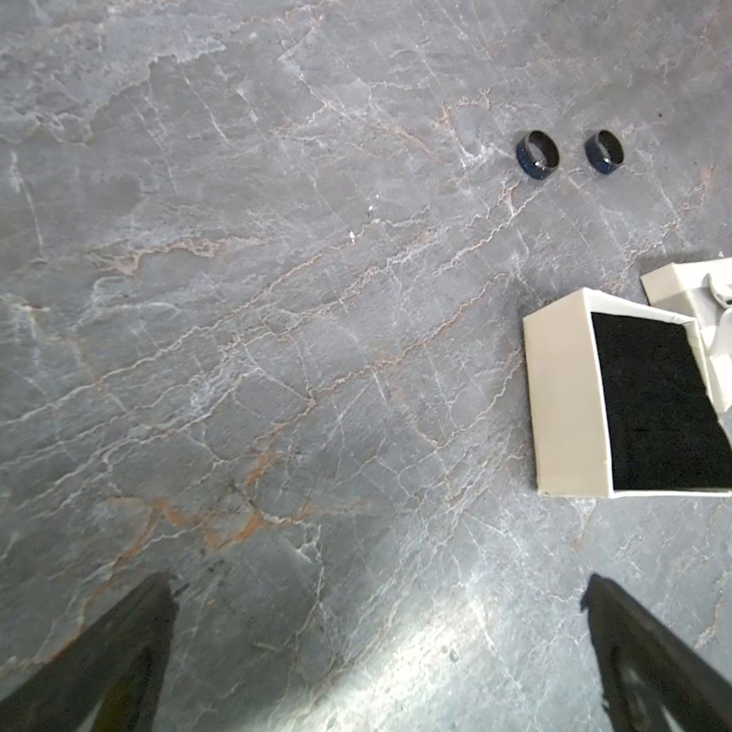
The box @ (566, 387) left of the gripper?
No

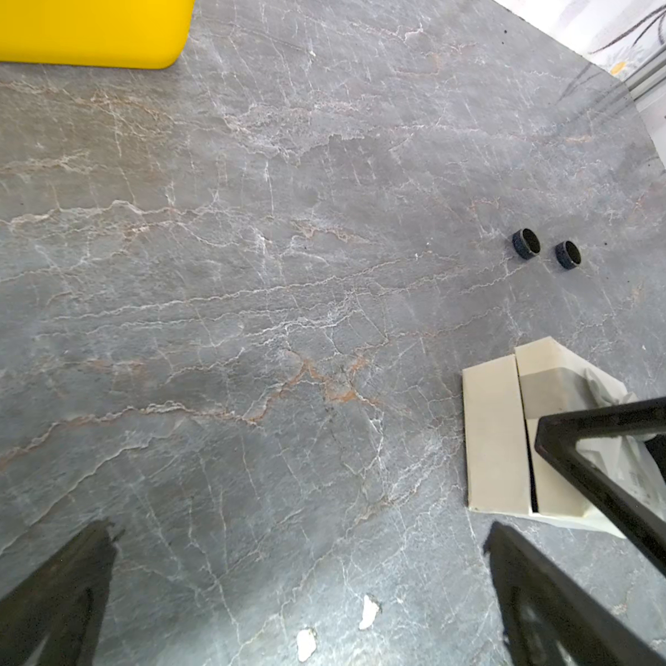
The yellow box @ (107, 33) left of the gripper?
Yes

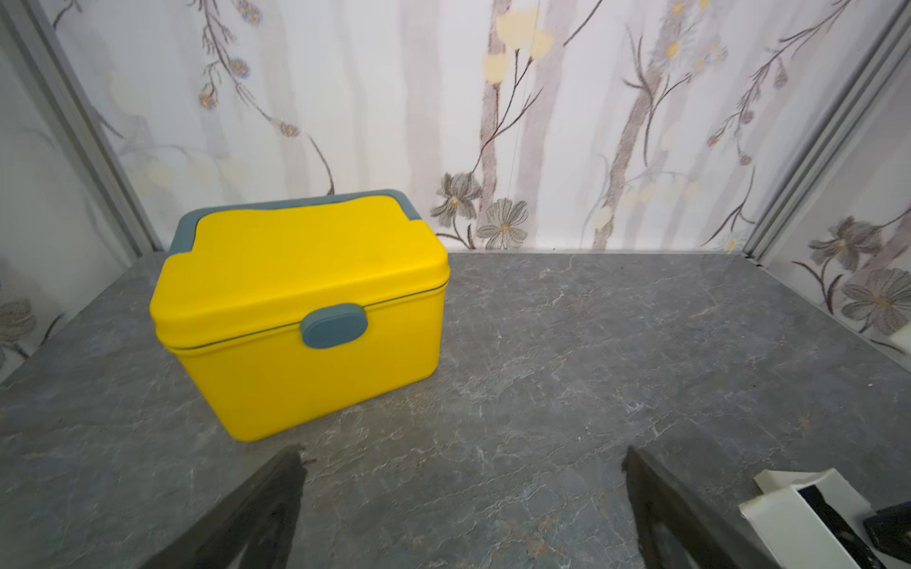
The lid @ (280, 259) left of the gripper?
Yes

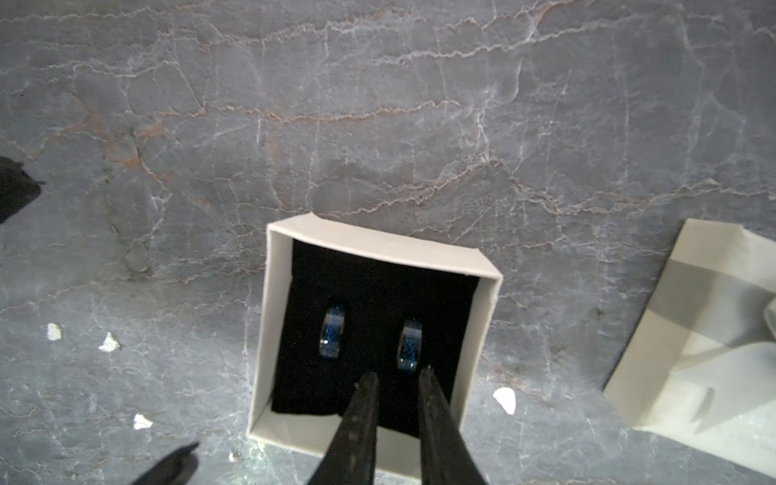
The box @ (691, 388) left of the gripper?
No

